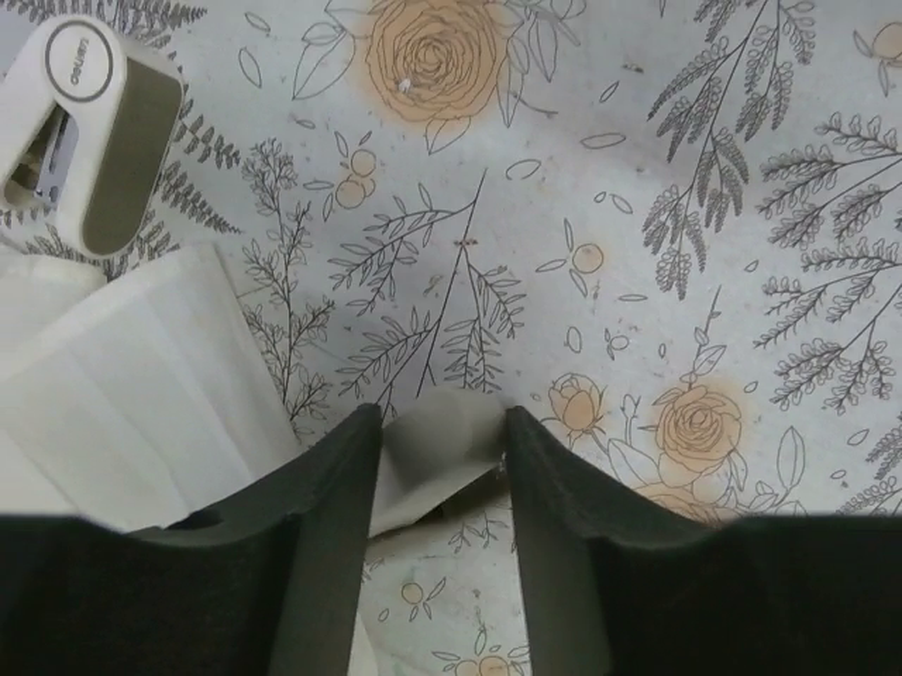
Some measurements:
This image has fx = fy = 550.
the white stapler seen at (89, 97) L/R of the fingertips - Left.
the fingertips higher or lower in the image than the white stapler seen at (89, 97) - Lower.
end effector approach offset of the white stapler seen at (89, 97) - 66 millimetres.
